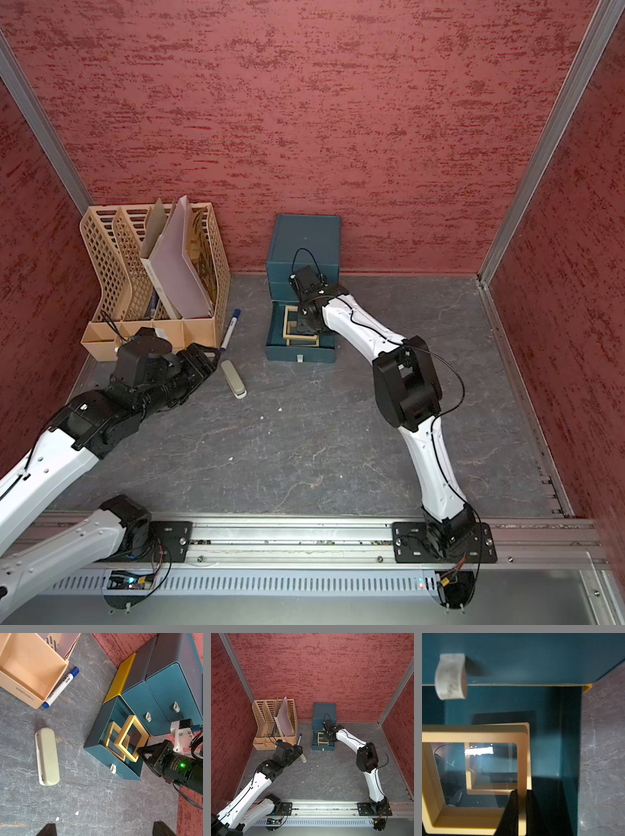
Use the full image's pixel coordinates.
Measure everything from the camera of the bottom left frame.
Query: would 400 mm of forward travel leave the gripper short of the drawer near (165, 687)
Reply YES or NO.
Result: NO
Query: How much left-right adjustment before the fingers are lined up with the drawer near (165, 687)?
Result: right 14 cm
